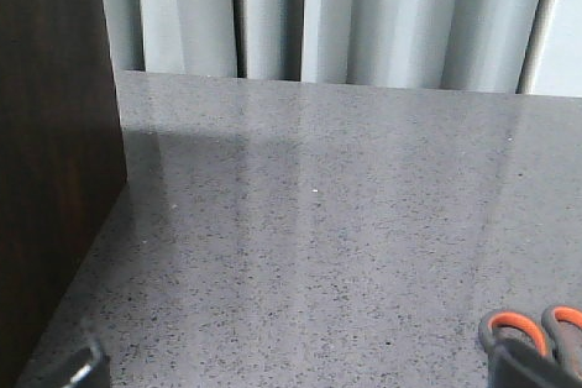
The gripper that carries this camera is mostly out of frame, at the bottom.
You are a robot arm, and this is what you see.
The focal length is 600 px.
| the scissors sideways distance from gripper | Right by 15 centimeters. |
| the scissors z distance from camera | 37 centimeters. |
